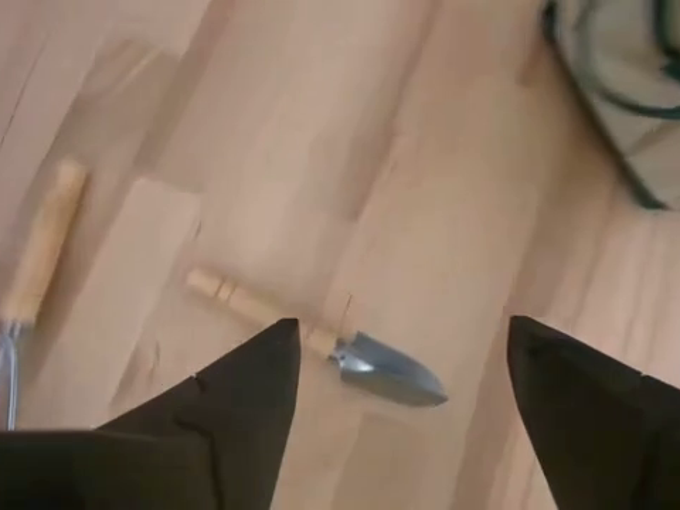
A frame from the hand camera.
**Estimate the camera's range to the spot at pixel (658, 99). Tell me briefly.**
Looks like 243 millimetres.

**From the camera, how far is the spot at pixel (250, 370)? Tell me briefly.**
Around 75 millimetres.

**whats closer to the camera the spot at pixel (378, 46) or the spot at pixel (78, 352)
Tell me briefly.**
The spot at pixel (78, 352), by the look of it.

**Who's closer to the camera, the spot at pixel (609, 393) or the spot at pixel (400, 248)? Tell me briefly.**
The spot at pixel (609, 393).

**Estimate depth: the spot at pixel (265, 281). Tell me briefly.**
The camera is 280 millimetres from the spot at pixel (265, 281).

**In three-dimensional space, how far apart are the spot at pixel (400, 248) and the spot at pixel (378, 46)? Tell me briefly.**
Around 138 millimetres, point to point.

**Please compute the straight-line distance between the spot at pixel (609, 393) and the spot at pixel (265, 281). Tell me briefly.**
It's about 230 millimetres.

